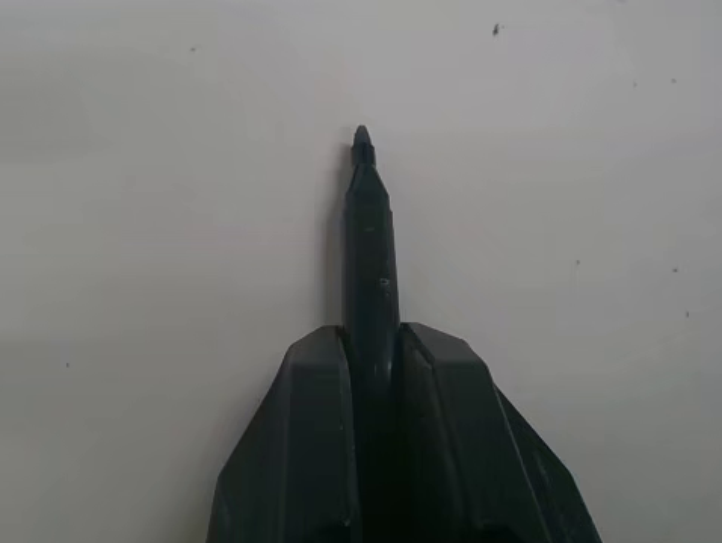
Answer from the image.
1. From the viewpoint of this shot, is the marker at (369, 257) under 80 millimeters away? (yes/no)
No.
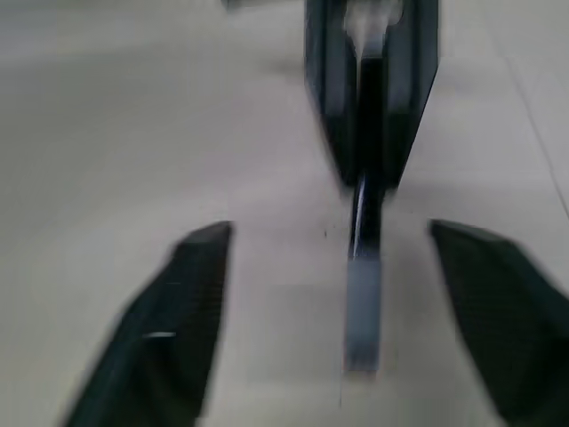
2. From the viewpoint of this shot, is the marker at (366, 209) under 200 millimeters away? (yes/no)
Yes.
